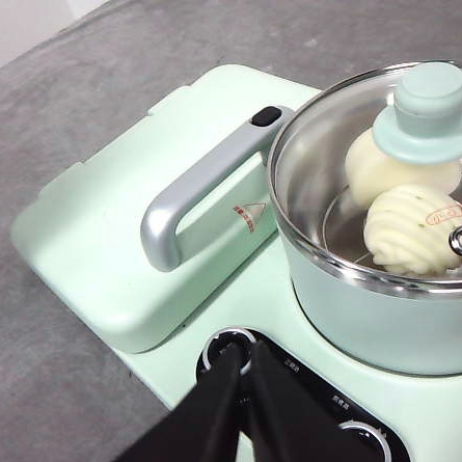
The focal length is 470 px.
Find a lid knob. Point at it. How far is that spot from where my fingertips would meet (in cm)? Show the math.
Where the fingertips would meet: pixel (246, 360), depth ≈ 12.3 cm
Lid knob: pixel (432, 125), depth ≈ 20.6 cm
Ahead = object depth - fingertip depth = 20.6 - 12.3 = 8.3 cm
Right of the fingertips ≈ 8.2 cm
Down from the fingertips ≈ -8.3 cm
Total distance = sqrt(ahead^2 + right^2 + down^2) = sqrt(8.3^2 + 8.2^2 + (-8.3)^2) = 14.3 cm
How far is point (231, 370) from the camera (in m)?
0.10
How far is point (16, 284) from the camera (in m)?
0.44
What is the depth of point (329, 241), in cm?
28.7
